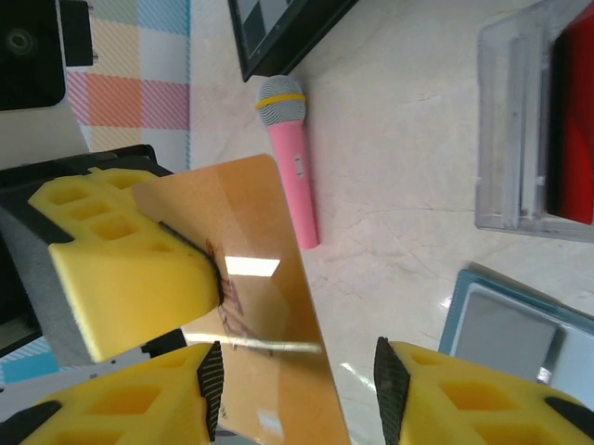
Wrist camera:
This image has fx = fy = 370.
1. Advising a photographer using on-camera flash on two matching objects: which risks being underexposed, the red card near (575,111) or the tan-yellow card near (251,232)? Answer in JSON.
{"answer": "the red card"}
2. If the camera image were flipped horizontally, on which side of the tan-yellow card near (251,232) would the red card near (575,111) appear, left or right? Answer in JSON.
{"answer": "left"}
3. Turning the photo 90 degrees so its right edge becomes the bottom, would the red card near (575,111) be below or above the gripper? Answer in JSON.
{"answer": "below"}
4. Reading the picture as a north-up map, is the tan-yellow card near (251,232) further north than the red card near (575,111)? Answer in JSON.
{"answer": "no"}
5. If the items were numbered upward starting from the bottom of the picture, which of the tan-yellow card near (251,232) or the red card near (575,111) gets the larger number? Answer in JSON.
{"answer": "the red card"}
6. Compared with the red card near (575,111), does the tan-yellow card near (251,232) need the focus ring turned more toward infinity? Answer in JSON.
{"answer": "no"}
